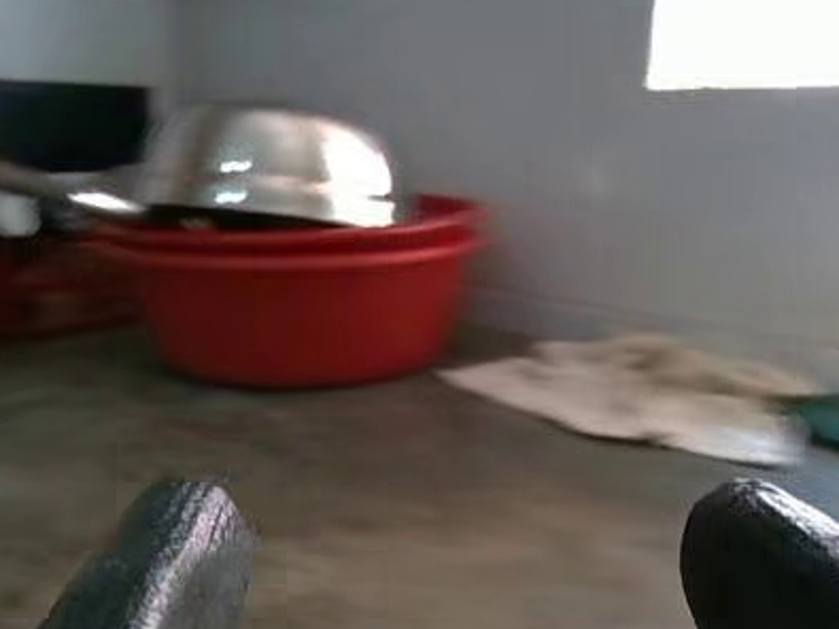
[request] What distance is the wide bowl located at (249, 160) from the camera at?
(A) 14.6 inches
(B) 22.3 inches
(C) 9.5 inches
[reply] (B) 22.3 inches
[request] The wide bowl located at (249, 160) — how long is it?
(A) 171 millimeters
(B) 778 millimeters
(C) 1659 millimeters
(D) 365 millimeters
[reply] (A) 171 millimeters
